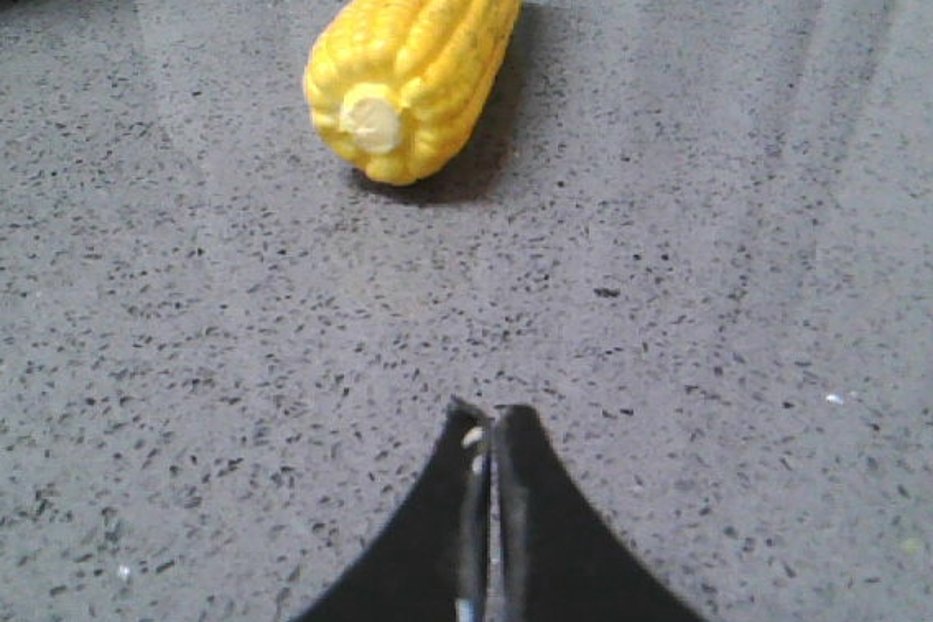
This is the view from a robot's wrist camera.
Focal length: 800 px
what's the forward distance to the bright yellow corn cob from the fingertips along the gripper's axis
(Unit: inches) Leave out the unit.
4.4
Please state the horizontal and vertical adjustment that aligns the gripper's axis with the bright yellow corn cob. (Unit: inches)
0.9 to the left; 1.5 up
